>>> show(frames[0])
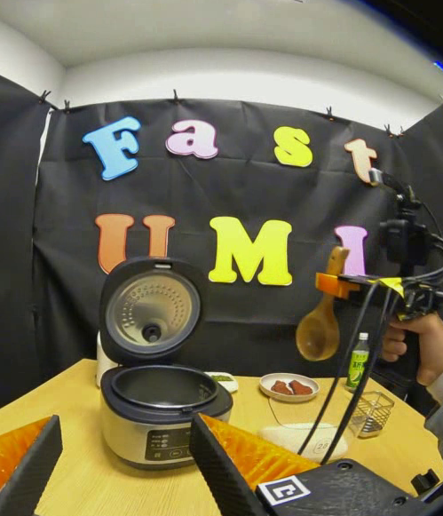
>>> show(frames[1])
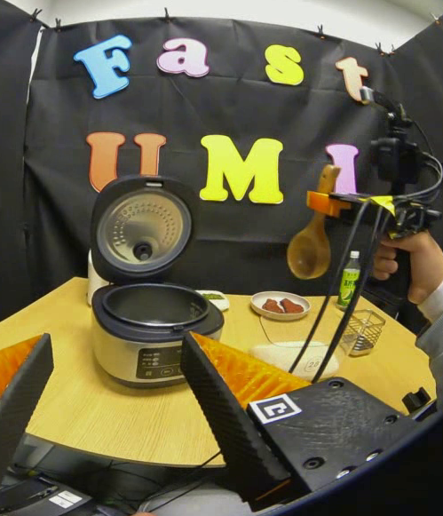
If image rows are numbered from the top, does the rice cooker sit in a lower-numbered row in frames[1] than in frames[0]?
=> yes
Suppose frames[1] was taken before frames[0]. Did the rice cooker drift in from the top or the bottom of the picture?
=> the top
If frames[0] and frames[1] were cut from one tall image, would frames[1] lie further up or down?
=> down
